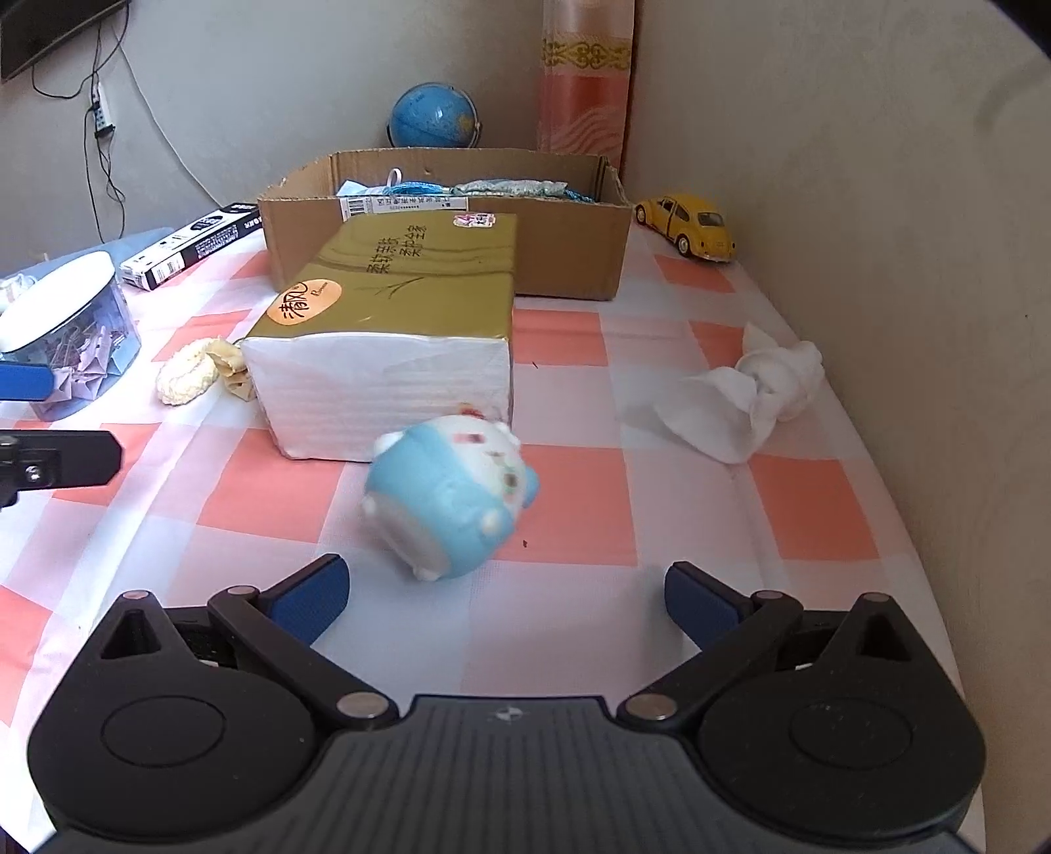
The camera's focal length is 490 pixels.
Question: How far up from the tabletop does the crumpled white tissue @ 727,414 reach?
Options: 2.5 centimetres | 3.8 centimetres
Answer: 3.8 centimetres

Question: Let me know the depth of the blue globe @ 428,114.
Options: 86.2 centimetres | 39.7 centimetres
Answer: 86.2 centimetres

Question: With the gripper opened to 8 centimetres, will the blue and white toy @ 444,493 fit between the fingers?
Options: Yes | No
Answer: Yes

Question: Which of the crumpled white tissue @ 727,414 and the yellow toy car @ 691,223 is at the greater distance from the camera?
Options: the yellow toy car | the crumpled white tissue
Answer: the yellow toy car

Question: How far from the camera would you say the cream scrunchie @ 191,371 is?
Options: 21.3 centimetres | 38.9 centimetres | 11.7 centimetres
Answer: 21.3 centimetres

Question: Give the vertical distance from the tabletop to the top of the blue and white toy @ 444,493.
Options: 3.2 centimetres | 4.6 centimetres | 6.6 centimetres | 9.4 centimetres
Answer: 4.6 centimetres

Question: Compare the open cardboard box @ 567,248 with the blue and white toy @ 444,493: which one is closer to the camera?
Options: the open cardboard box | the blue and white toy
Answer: the blue and white toy

